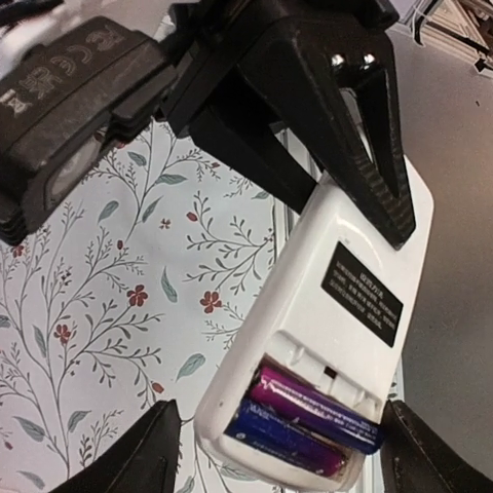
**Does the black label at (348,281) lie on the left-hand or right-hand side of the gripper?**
Right, as far as I can tell.

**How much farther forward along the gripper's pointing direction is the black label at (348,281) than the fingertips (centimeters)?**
Roughly 2.3 centimeters.

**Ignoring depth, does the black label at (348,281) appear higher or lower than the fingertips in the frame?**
In the frame, the black label at (348,281) appears higher than the fingertips.

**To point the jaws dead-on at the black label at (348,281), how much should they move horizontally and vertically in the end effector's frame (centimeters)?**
It's 2.0 centimeters to the right and 3.4 centimeters up in the gripper's frame.

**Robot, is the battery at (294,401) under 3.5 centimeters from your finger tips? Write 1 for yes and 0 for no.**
1

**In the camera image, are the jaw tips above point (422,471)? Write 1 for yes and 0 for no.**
1.

